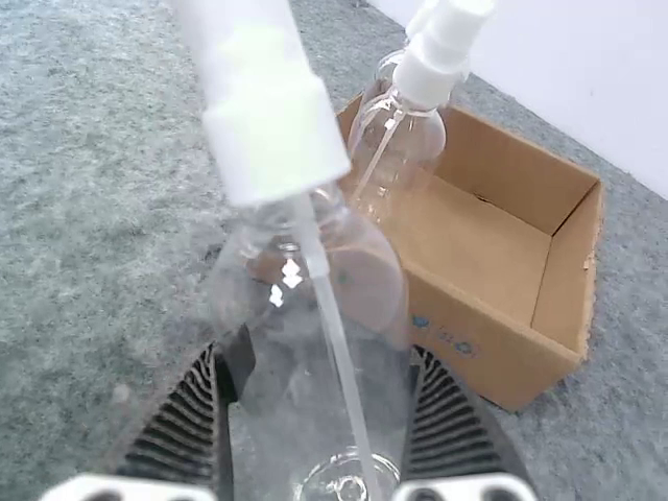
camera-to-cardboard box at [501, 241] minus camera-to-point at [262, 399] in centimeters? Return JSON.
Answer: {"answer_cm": 19.6}
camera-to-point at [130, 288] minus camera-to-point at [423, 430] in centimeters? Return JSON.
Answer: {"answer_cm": 12.5}
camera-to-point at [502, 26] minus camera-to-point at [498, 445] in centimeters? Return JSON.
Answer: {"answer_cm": 36.0}
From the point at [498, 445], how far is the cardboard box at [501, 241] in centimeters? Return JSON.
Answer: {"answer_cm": 23.9}
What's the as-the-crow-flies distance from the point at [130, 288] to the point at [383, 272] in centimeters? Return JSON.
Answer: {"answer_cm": 15.5}
